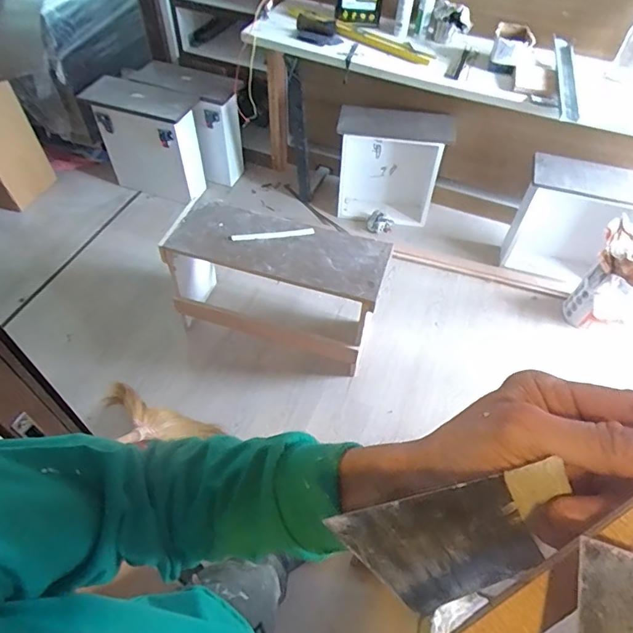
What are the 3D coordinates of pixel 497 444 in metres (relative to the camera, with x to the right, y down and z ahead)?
(0.078, 0.055, 0.204)

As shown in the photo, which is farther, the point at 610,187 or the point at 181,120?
the point at 181,120

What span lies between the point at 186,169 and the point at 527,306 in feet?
5.689

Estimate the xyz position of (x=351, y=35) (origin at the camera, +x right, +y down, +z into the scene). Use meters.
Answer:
(0.138, -1.096, 1.847)

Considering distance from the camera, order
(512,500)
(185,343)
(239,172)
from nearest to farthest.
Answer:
1. (512,500)
2. (185,343)
3. (239,172)

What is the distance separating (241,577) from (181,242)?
1071 millimetres

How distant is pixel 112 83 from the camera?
2142 mm

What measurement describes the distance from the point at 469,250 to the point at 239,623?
2.037 meters

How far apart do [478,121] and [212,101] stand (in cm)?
119.3

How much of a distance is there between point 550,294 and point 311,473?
80.46 inches

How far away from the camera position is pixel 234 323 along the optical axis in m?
1.834

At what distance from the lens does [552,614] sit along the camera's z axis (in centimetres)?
18.3

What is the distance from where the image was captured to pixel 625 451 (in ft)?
0.623

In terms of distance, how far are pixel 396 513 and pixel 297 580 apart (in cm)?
134.7

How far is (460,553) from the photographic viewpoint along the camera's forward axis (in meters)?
0.230

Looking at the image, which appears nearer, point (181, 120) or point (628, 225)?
point (628, 225)

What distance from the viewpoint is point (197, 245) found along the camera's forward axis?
153.5 cm

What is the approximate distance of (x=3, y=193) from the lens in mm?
2021

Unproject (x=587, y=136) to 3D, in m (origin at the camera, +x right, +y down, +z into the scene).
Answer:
(1.097, -0.730, 1.921)

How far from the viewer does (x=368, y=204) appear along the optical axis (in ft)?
7.889

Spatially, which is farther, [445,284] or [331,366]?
[445,284]

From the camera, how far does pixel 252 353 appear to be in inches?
71.17

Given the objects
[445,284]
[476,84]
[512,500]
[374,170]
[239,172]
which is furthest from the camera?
[239,172]
